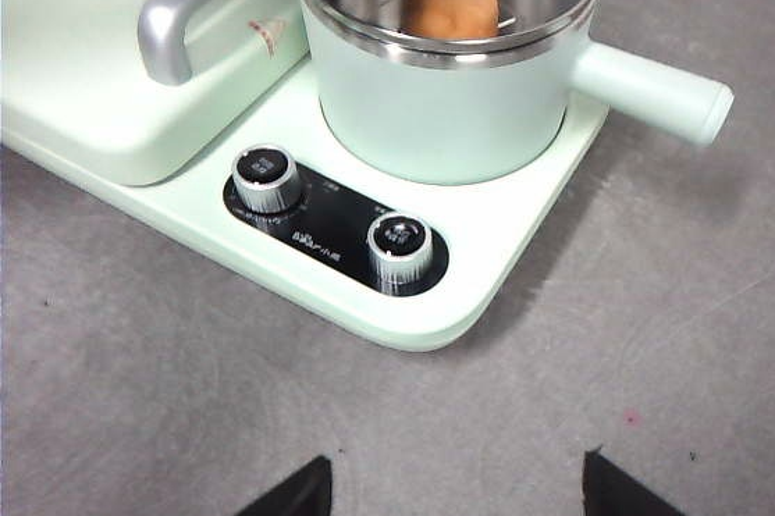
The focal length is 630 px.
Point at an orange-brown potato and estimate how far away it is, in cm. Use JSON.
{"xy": [452, 14], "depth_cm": 31.7}
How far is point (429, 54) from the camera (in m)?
0.29
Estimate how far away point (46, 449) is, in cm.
32.8
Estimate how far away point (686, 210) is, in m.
0.44
